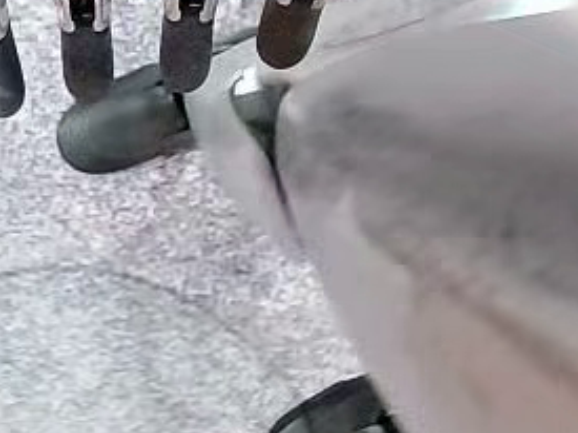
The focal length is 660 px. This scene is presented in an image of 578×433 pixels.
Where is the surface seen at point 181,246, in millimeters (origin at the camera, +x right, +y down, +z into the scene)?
(-91, 26, 569)

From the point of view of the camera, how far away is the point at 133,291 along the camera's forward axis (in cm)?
56.7

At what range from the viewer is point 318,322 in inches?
24.12

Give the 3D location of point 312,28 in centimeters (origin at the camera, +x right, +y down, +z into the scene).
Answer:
(0.5, -4.3, 15.9)

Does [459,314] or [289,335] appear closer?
[459,314]

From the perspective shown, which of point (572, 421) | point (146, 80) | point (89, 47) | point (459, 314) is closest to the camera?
point (572, 421)

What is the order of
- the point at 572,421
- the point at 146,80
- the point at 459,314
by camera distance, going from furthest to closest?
the point at 146,80 > the point at 459,314 > the point at 572,421

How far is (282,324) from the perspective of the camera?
23.82 inches

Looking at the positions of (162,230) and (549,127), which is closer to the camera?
(549,127)

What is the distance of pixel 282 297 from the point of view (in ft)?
1.967

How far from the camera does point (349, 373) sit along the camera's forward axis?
0.629 m

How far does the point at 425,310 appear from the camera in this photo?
13.7cm

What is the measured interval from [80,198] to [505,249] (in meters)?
0.467

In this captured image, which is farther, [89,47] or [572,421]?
[89,47]

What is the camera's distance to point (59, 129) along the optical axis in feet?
1.692

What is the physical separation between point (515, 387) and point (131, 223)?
0.472 meters

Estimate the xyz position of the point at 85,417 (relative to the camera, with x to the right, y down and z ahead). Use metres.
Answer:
(-0.184, 0.186, 0.584)

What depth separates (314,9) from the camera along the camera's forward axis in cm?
15.1

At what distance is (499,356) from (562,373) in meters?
0.013

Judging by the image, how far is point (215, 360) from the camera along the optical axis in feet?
1.963

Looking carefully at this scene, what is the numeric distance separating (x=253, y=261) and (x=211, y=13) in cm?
43.9

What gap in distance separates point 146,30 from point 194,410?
0.341m
